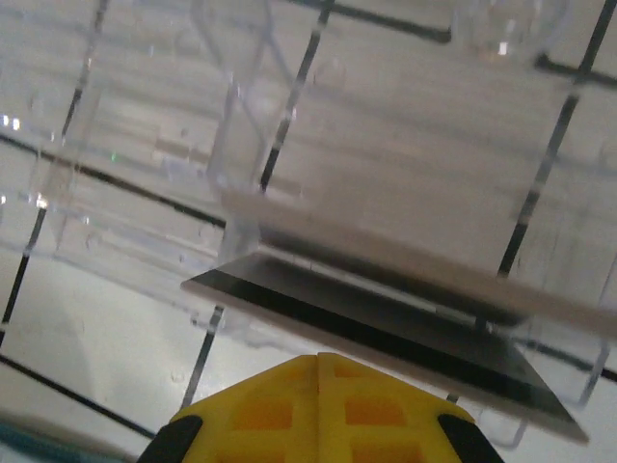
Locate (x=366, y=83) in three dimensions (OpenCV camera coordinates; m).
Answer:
(0.023, -0.060, 0.150)

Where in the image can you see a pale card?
(415, 260)

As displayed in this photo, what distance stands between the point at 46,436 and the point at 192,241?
0.383ft

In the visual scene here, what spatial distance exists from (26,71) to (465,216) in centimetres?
20.9

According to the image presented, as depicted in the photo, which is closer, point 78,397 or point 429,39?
point 429,39

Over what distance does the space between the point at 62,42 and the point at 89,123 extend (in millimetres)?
41

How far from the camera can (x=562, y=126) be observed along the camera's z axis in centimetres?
13.8

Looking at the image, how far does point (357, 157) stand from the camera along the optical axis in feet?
0.495

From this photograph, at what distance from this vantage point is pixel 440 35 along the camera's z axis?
0.476ft

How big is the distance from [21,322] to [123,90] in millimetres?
120

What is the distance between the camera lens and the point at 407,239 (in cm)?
14.8

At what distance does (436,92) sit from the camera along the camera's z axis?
0.478 ft

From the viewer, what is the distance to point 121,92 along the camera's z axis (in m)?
0.170

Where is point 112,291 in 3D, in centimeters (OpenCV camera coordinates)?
(-8.9, 2.5, 17.1)

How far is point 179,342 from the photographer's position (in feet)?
0.543

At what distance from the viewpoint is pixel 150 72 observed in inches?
6.59

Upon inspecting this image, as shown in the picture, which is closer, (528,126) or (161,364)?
(528,126)

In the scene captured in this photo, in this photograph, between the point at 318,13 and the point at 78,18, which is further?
the point at 78,18

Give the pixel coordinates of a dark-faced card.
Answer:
(386,328)
